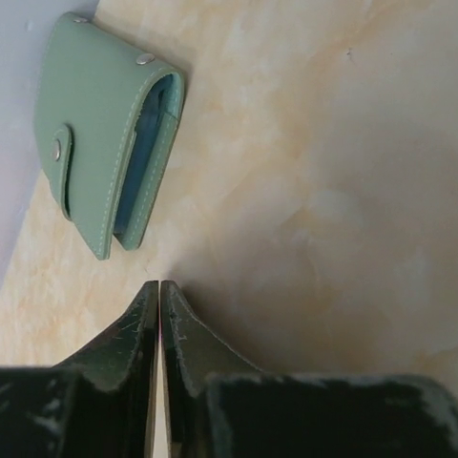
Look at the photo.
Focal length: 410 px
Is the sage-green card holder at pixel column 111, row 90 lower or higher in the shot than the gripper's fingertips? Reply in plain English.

In the shot, the sage-green card holder at pixel column 111, row 90 appears higher than the gripper's fingertips.

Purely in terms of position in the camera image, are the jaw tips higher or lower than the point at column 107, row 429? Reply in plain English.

The jaw tips are higher in the camera image.

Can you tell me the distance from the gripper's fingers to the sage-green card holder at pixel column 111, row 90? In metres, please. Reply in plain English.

Right now, the sage-green card holder at pixel column 111, row 90 is 0.077m from the gripper tips.

